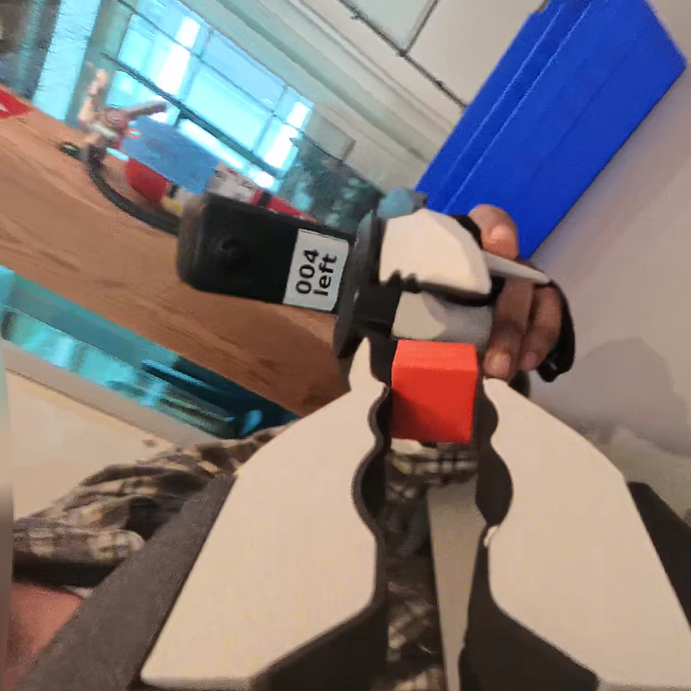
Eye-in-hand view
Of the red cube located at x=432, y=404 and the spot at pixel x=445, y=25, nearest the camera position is the red cube located at x=432, y=404.
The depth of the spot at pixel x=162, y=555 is 80mm.
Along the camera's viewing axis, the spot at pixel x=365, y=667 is 67mm out.
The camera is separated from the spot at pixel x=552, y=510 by 80mm.
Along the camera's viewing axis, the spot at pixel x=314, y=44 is 4531mm out.
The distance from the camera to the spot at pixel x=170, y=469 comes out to 467mm.
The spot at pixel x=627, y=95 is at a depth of 467mm.
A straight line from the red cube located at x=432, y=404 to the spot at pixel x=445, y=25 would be 5249mm long.
